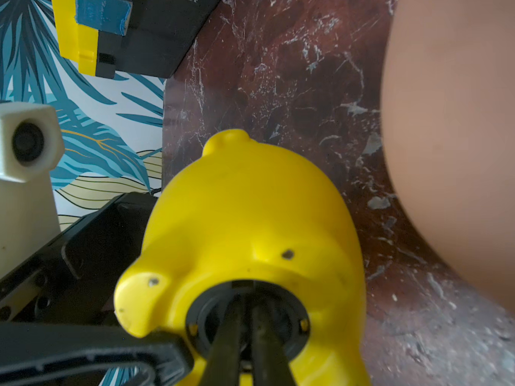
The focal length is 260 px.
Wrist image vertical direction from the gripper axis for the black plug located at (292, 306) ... up
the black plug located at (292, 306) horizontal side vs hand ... right
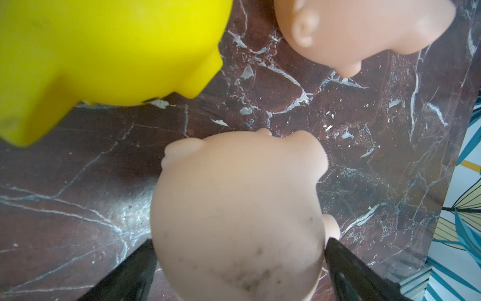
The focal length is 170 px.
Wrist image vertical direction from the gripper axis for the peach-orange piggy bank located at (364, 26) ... up
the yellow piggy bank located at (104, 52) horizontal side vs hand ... left
